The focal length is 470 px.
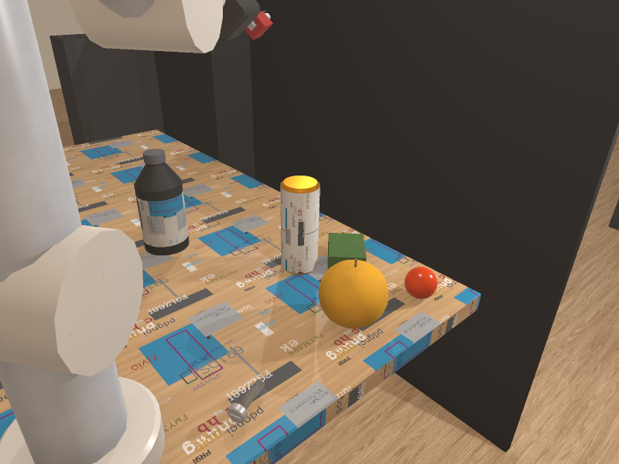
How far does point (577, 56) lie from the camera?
752 mm

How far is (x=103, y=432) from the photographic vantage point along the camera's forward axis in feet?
1.21

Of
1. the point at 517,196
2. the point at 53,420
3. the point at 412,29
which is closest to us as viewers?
the point at 53,420

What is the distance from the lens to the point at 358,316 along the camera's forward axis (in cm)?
53.4

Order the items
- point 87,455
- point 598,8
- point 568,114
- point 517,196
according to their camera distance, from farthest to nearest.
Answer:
point 517,196
point 568,114
point 598,8
point 87,455

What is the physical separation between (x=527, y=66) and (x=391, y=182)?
401 mm

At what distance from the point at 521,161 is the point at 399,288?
0.41 metres

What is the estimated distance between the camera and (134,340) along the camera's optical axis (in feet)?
1.79

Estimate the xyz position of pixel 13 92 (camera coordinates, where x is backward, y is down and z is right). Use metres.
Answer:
(-0.245, -0.073, -0.154)

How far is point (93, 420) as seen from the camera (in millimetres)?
357

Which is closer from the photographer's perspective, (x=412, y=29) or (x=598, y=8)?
(x=598, y=8)

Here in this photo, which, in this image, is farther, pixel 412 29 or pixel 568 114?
pixel 412 29

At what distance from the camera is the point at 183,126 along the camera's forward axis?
2426mm

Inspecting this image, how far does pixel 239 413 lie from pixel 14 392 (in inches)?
7.43

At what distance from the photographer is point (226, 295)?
2.049ft

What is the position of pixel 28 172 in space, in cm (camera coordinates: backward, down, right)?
(-26.3, -3.4, -15.8)

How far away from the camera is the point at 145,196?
2.178ft

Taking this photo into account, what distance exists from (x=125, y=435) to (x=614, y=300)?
1.78 metres

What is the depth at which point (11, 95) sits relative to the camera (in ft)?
0.80

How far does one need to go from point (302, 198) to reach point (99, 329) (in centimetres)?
34.0

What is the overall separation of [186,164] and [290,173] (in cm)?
43.4

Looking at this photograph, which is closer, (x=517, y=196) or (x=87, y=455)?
(x=87, y=455)

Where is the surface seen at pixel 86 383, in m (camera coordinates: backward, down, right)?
(-0.341, 0.110, -0.162)
